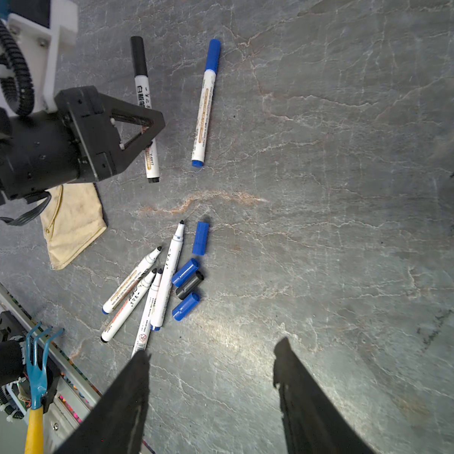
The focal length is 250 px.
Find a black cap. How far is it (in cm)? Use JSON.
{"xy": [137, 41], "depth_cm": 26.2}
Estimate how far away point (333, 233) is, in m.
0.223
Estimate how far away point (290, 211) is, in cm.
24.2
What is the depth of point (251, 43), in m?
0.279
